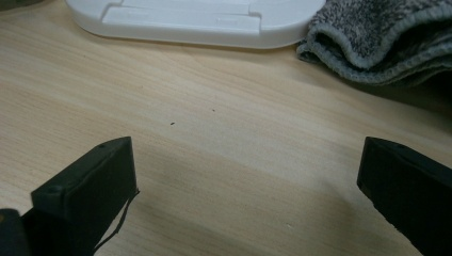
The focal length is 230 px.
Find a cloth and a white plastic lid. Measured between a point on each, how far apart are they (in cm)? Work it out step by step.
Cloth: at (381, 40), depth ≈ 11.0 cm
White plastic lid: at (262, 24), depth ≈ 13.0 cm
Offset across the image ≈ 5.6 cm
Depth offset = 13.0 − 11.0 = 2.0 cm
Total distance = √(offset across the image² + depth offset²) = √(5.6² + 2.0²) = 5.9 cm
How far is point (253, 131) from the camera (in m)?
0.117
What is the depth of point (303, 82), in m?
0.131
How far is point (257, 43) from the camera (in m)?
0.134
